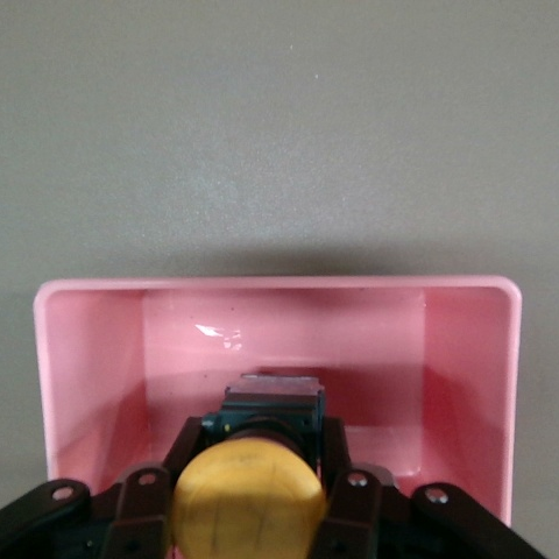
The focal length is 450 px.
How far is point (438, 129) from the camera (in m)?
0.20
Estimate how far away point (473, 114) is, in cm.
20.0
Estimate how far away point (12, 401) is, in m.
0.21
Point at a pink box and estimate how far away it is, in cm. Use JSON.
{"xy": [414, 355], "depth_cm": 20.7}
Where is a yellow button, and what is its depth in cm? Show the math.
Pixel: (248, 501)
Edge pixels: (174, 498), (325, 498)
Apparent size = 325 - 174 = 151 px
Physical size ≈ 3.7 cm
Distance from the camera = focal length × physical size / apparent size = 450 × 3.7 / 151 = 11.0 cm
